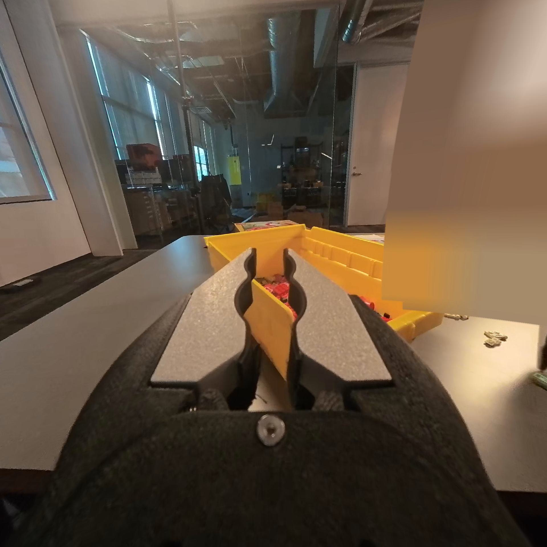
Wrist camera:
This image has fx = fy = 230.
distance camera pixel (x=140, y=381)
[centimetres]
The depth of pixel (x=140, y=381) is 6 centimetres.
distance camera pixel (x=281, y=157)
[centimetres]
The depth of pixel (x=281, y=157) is 490 centimetres.
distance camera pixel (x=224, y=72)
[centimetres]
The depth of pixel (x=224, y=72) is 420 centimetres.
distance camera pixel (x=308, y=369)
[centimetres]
The depth of pixel (x=308, y=369) is 7 centimetres.
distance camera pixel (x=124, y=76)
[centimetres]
The depth of pixel (x=124, y=76) is 388 centimetres.
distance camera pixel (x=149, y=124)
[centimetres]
The depth of pixel (x=149, y=124) is 455 centimetres.
